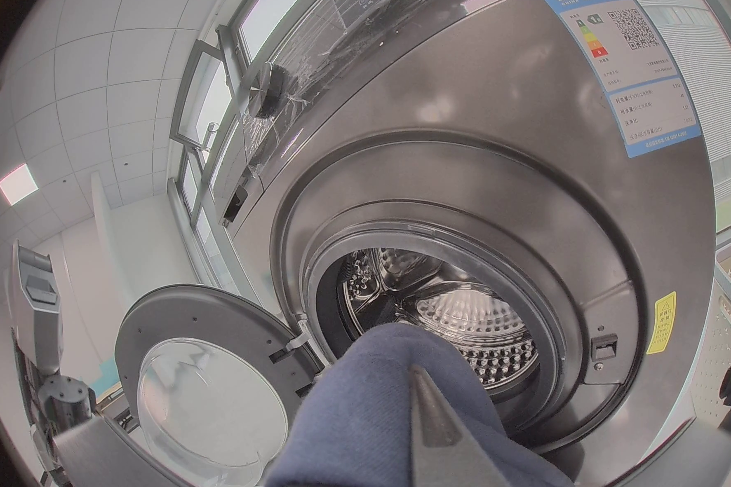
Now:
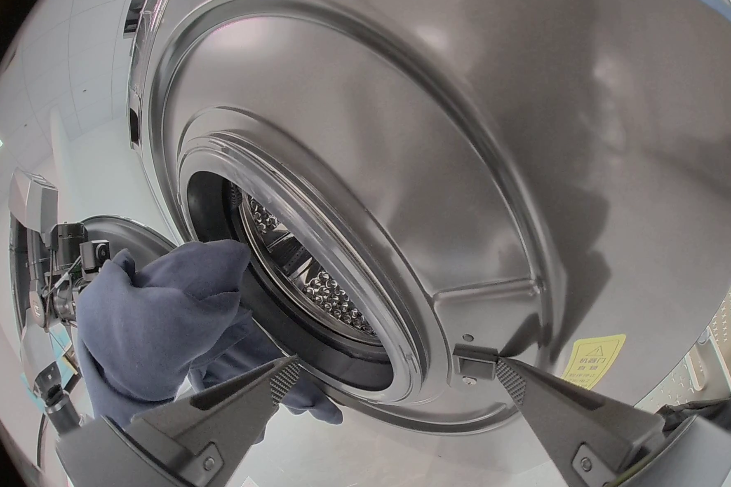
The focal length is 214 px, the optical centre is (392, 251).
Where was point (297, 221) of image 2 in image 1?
[496, 279]
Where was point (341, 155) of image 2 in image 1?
[536, 238]
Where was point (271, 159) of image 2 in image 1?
[473, 241]
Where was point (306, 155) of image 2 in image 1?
[508, 239]
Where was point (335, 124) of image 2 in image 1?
[536, 223]
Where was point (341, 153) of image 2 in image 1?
[536, 237]
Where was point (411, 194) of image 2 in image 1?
[574, 253]
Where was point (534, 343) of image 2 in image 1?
[634, 316]
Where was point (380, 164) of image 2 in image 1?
[559, 241]
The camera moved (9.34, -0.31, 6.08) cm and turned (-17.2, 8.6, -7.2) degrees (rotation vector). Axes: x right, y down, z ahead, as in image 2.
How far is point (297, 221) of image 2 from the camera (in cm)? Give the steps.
Same point in image 1: (496, 279)
Lens distortion: small
Without the rotation = (496, 279) rotated by (17.2, -8.6, 7.2) degrees = (458, 225)
Parallax in x = 458 - 297 = 161 px
Pixels from centre = 458 - 392 = 66 px
Depth = (focal length * move right - pixels from centre * move ahead) / parallax = (214 * 9.34 - 66 * 6.08) / 161 = (1998.76 - 401.28) / 161 = 1597.48 / 161 = 9.9 cm
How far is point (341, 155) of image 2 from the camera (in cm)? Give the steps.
Same point in image 1: (536, 238)
Lens distortion: too large to triangulate
Estimated depth ≈ 6.8 cm
